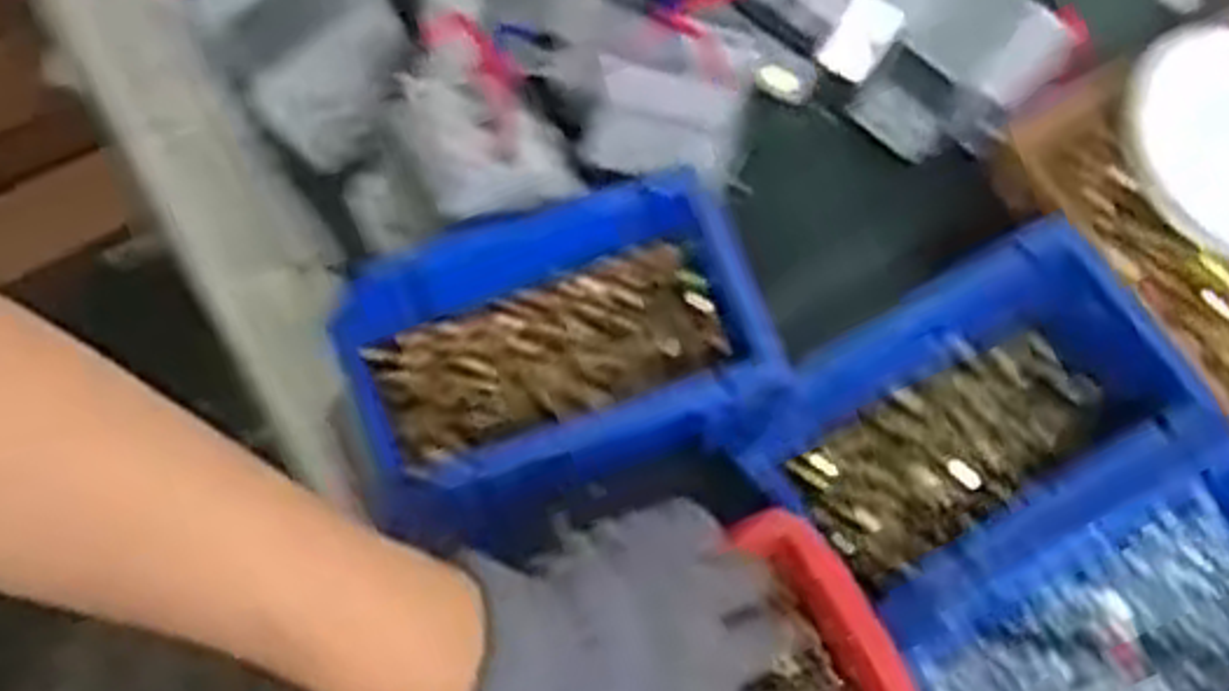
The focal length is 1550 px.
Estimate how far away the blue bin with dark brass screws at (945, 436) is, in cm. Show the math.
Edge pixels: (811, 524), (1140, 302)
Actual size ≈ 15.6 cm
Size in pixels = sqrt((1140 - 811)^2 + (524 - 302)^2) = 397 px
Depth = focal length * actual size / size in pixels = 1550 * 15.6 / 397 = 60.9 cm
